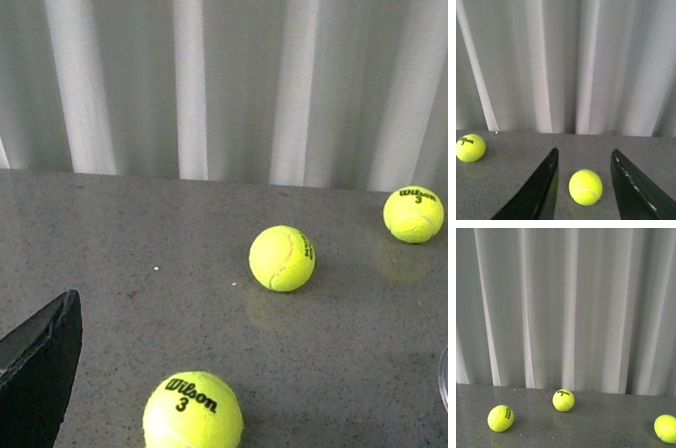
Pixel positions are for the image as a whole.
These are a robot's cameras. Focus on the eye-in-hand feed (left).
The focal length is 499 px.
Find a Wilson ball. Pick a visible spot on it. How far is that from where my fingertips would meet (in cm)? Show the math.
Where the fingertips would meet: at (278, 312), depth: about 10.2 cm
Wilson ball: at (191, 422), depth: about 32.0 cm
Forward = object depth - fingertip depth = 32.0 - 10.2 = 21.8 cm
Right of the fingertips: about -3.7 cm
Down from the fingertips: about 11.7 cm
Distance = sqrt(forward^2 + right^2 + down^2) = sqrt(21.8^2 + (-3.7)^2 + 11.7^2) = 25.0 cm
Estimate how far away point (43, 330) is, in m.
0.084
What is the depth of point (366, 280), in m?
0.541
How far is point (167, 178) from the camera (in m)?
0.747
